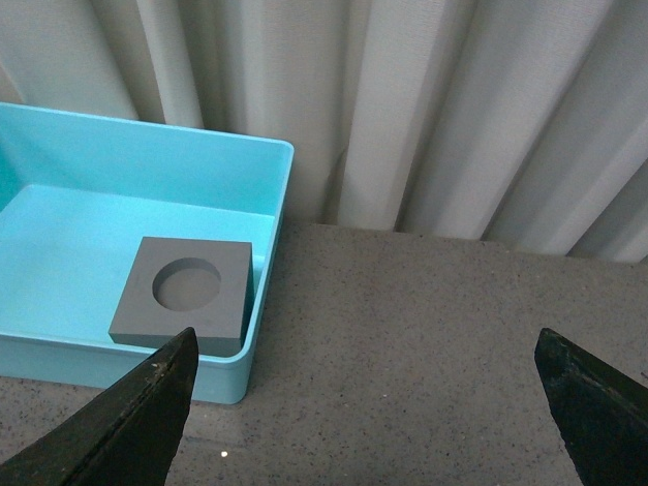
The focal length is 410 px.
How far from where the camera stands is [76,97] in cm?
39.5

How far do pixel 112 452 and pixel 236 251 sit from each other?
0.274m

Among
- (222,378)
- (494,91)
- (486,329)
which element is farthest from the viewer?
(486,329)

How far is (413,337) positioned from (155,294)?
23.4 centimetres

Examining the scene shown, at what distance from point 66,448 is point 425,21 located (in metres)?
0.339

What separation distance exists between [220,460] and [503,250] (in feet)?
1.230

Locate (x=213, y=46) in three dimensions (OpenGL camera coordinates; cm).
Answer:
(-10.6, 18.9, -39.5)

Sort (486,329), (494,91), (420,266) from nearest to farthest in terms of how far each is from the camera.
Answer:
(494,91) < (486,329) < (420,266)

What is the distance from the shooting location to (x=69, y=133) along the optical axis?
0.422 metres

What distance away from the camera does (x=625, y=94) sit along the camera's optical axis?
0.374 m

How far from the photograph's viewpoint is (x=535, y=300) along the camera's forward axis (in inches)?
17.27

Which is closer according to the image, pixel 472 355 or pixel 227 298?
pixel 227 298

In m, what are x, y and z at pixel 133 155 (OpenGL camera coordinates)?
(-0.201, 0.092, -0.434)

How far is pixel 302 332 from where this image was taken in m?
0.384

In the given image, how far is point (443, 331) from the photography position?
0.400m

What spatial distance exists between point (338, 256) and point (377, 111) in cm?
15.8

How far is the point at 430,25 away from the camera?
311mm

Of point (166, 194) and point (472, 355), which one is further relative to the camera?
point (166, 194)

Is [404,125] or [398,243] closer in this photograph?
[404,125]

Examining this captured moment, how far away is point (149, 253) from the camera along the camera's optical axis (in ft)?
1.074

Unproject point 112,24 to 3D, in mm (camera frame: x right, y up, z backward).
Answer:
(-188, 194, -364)

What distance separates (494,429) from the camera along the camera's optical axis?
0.340 meters

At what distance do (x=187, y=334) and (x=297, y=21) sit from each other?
1.051 feet
